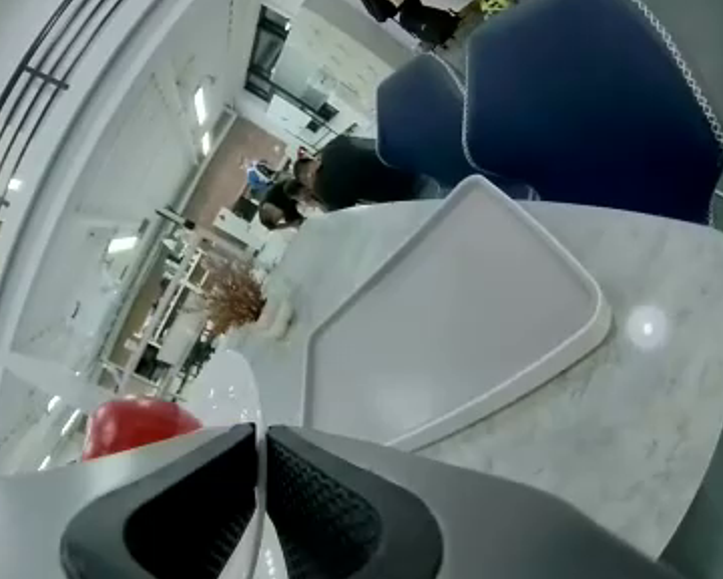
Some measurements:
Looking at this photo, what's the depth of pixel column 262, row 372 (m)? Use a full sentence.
From the viewpoint of this photo, pixel column 262, row 372 is 0.719 meters away.

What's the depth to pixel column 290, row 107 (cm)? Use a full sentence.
The range from the camera to pixel column 290, row 107 is 460.0 centimeters.

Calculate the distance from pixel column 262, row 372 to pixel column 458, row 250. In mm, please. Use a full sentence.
A string stretched from pixel column 262, row 372 to pixel column 458, row 250 would measure 559 millimeters.

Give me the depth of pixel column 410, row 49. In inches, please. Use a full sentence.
The range from the camera to pixel column 410, row 49 is 124.6 inches.

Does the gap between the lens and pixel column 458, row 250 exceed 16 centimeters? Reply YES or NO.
YES

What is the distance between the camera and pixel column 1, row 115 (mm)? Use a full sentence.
Pixel column 1, row 115 is at a depth of 1261 millimeters.

